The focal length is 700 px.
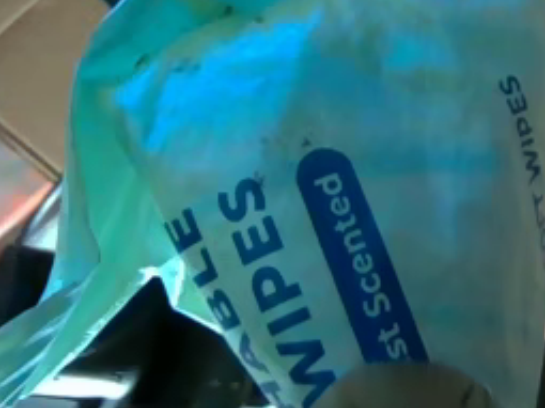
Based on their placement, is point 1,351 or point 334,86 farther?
point 1,351

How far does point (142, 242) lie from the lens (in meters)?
0.130

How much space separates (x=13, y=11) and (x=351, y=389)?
34.94 inches

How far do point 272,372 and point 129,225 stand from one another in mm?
61

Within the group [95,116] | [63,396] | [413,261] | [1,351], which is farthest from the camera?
[63,396]

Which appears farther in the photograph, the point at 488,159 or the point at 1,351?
the point at 1,351

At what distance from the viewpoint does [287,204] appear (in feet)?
0.237

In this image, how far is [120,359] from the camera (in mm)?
318

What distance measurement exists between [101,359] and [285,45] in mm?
259

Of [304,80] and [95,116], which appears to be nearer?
[304,80]

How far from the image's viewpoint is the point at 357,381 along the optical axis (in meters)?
0.068

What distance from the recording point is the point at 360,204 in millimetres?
71

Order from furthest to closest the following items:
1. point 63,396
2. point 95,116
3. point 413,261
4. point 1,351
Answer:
point 63,396
point 1,351
point 95,116
point 413,261

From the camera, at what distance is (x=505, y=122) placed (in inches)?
2.93

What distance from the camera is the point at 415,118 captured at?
0.073m

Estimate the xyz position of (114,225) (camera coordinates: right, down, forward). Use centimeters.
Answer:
(-2.6, 0.3, 12.8)

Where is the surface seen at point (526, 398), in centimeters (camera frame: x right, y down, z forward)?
(2.7, 2.0, 7.1)

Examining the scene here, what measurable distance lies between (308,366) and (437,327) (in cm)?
1.3

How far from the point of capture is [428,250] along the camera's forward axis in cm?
7.0

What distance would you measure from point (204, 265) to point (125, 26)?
4.4 cm

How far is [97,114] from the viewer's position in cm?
11.2

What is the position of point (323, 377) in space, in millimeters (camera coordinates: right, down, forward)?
(5, 17, 70)
